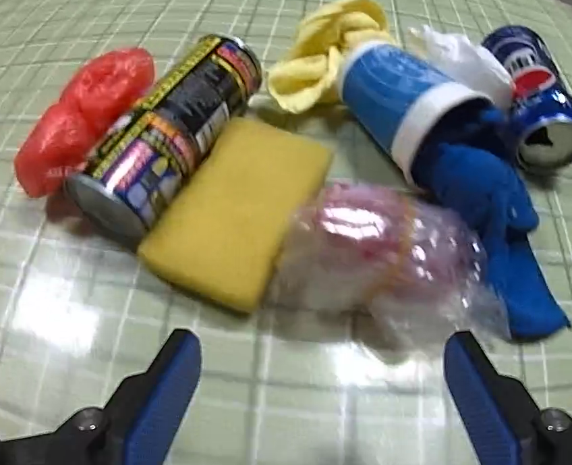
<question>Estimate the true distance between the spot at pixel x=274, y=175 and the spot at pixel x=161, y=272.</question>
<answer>It comes to 7.7 cm.</answer>
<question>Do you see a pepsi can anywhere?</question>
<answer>Yes</answer>
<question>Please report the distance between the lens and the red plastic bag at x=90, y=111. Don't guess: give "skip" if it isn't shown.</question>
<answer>Its depth is about 20.6 cm.</answer>
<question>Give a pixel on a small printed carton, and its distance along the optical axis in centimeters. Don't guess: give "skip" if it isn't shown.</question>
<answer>skip</answer>
